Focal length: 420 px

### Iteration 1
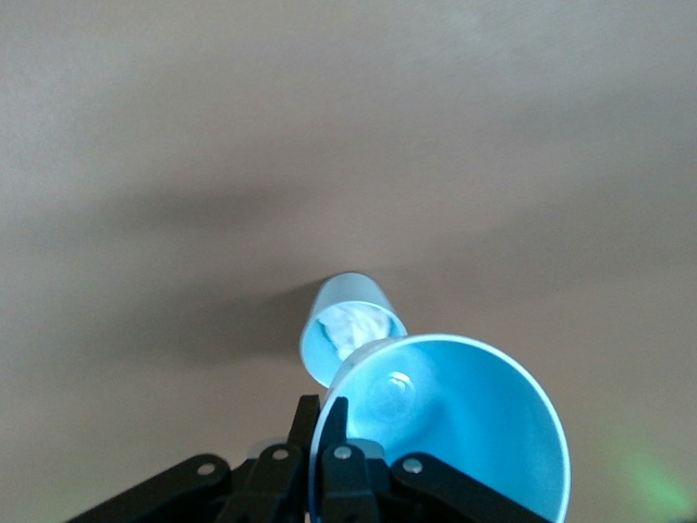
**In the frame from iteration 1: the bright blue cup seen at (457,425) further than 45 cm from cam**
No

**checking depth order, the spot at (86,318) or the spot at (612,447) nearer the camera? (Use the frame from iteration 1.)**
spot at (86,318)


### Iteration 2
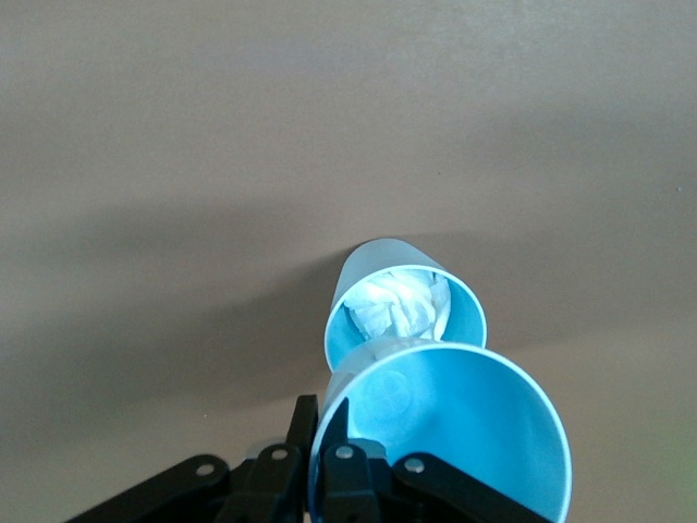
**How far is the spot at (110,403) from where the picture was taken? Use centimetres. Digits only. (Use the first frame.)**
40.0

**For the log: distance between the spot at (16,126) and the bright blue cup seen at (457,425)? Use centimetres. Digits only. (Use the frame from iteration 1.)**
37.4

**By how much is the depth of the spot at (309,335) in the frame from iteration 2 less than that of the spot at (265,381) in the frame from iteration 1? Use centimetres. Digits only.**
12.3

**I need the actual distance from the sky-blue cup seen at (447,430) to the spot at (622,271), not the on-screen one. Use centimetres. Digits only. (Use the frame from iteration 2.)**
17.5

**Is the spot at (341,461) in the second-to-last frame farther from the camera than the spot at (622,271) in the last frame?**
No

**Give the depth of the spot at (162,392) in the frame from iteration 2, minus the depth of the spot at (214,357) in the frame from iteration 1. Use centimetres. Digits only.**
-10.5

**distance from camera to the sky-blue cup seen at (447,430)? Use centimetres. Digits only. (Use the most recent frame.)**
18.7

